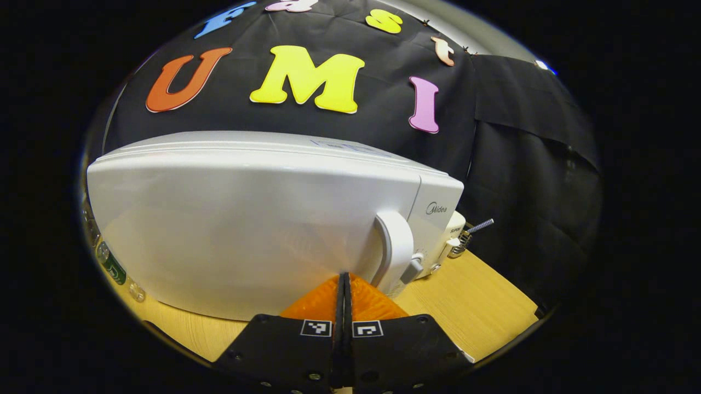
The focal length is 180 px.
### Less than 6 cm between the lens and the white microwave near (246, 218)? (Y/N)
N

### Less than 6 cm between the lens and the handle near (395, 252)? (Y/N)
N

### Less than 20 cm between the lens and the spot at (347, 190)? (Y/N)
Y

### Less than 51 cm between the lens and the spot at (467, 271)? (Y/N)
Y

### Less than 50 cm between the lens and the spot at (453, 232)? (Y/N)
Y

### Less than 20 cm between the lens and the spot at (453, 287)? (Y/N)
N

